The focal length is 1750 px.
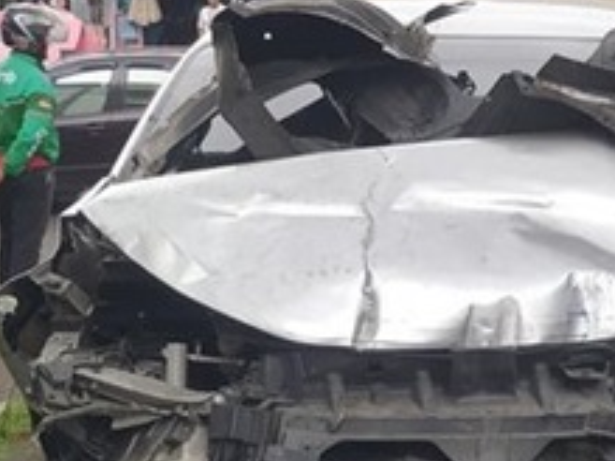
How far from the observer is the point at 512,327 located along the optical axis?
11.6 feet

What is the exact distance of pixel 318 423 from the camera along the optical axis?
351 centimetres

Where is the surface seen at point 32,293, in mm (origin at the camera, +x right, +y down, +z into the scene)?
(-676, 157, 4378)

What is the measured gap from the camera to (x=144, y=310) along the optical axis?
4.15 metres

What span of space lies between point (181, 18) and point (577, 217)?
2404cm

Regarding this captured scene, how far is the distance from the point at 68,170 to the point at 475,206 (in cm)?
1119

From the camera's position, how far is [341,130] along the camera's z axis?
15.8 feet

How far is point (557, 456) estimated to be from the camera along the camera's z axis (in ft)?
11.6

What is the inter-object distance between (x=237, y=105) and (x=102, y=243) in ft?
2.08

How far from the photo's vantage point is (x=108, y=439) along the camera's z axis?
3838mm

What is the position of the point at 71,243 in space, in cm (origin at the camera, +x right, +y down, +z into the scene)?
(-57, 3, 433)

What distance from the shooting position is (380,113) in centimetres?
463

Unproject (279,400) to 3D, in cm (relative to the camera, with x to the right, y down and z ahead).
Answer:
(-6, 35, 359)

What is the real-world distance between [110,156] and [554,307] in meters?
11.5

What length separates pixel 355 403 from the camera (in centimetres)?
358

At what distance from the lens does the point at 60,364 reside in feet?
12.8

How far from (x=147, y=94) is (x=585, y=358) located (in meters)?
11.9
